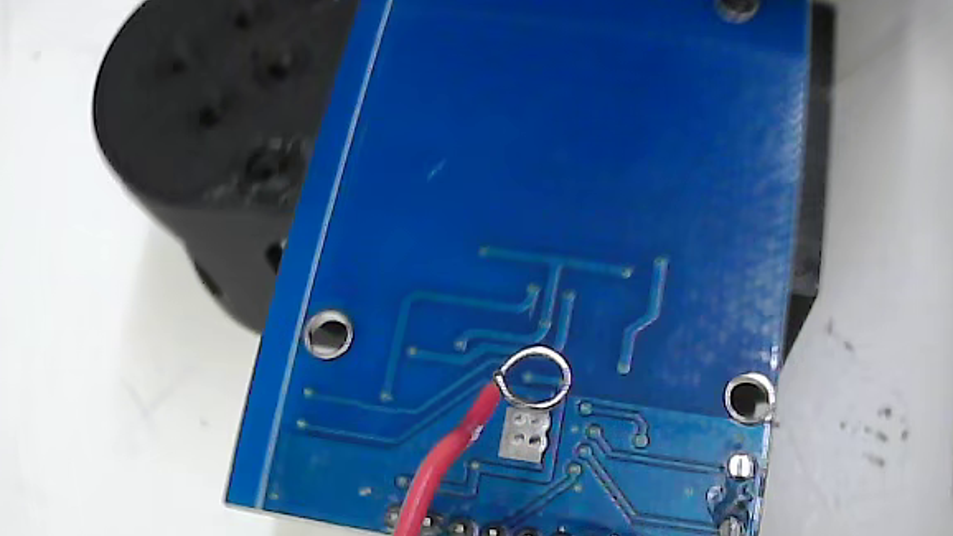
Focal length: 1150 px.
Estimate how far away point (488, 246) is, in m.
0.186
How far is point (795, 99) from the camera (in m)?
0.188
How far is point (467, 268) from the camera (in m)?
0.185
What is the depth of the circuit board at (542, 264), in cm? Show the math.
Real size ≈ 8.3 cm
Opposite edges: (292, 231), (787, 298)
Size in the image = √((787 − 292)² + (298 − 231)²) = 500 px
Depth = focal length × real size / size in the image = 1150 × 8.3 / 500 = 19.1 cm
